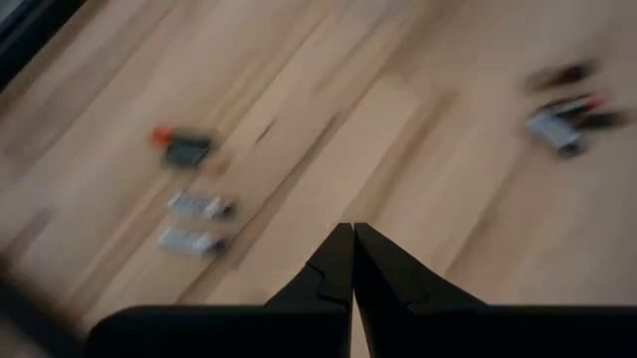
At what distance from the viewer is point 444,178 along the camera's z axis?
269mm

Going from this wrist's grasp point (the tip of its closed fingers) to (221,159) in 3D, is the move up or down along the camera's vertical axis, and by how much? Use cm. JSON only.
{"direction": "up", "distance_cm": 3.8}

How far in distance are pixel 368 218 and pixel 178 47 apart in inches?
8.81

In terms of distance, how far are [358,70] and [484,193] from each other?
0.15 meters

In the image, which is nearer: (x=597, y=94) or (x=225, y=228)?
(x=225, y=228)

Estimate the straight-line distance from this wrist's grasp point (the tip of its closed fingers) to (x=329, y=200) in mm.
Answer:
155

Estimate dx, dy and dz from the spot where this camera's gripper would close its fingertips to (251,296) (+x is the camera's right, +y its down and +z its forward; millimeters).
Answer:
(-64, 71, 142)

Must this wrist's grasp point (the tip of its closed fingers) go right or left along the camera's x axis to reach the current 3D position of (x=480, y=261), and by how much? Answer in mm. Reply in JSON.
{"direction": "right", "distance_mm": 119}

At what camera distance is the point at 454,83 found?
11.10 inches

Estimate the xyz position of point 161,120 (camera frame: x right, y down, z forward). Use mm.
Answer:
(-135, -52, 273)

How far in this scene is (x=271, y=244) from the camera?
25.9 centimetres

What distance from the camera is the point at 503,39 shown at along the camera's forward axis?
28.9cm

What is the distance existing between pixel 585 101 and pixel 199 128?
33.2cm

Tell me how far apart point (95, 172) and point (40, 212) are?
0.05 meters

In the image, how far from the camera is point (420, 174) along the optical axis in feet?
0.88

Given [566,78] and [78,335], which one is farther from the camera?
[566,78]

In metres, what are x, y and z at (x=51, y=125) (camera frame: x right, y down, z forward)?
(-0.229, -0.048, 0.271)

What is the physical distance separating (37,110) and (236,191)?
0.612ft

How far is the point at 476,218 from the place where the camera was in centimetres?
26.4

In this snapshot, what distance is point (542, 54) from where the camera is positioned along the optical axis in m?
0.29

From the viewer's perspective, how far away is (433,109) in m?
0.28

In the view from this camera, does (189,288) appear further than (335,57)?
No

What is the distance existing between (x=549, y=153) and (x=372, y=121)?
15.4 centimetres

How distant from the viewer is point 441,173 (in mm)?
270

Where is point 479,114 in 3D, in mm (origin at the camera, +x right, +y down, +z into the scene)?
(137, -58, 278)
